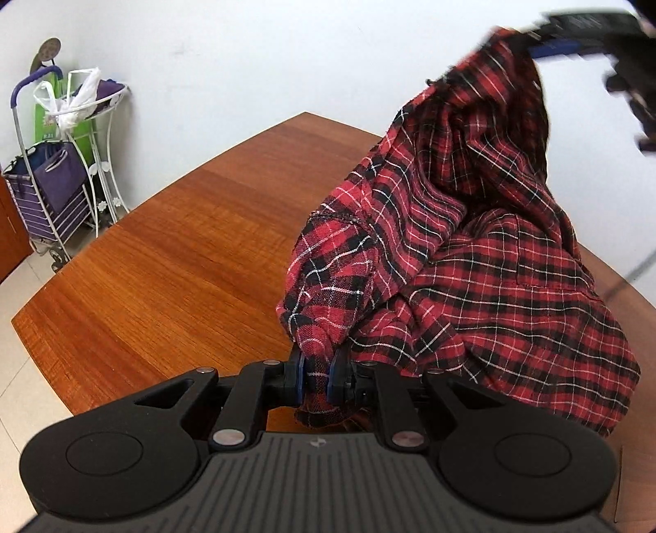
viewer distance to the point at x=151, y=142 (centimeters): 98.3
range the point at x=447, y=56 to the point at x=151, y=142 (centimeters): 106.5
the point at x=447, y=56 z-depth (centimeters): 52.3
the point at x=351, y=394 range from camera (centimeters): 9.8
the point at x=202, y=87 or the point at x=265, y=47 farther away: point at x=202, y=87
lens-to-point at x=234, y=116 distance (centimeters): 82.7
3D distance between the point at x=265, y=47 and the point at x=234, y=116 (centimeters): 24.7
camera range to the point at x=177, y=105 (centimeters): 84.8
